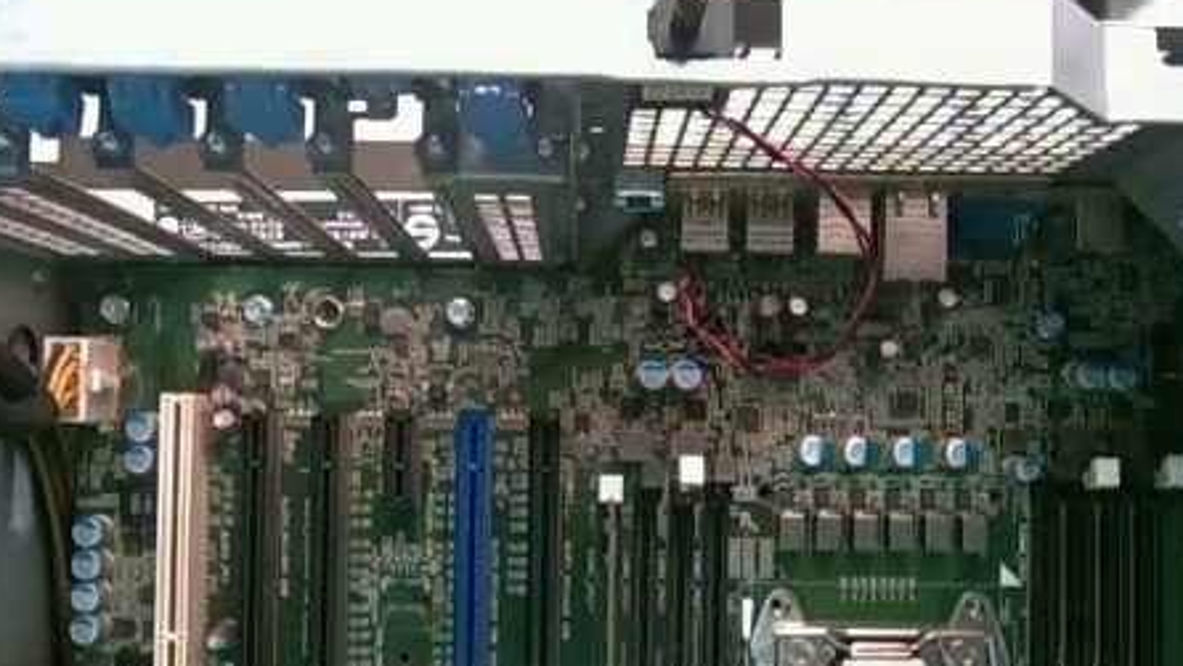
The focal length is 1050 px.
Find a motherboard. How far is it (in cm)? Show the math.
Location: (436, 539)
Opposite edges: (74, 624), (1032, 552)
Size in pixels = √((1032 - 74)² + (624 - 552)²) = 961 px
Physical size ≈ 27.3 cm
Depth = focal length · physical size / size in pixels = 1050 · 27.3 / 961 = 29.8 cm
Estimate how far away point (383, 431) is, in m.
0.299
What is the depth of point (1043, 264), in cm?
30.2
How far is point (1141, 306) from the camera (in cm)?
30.3
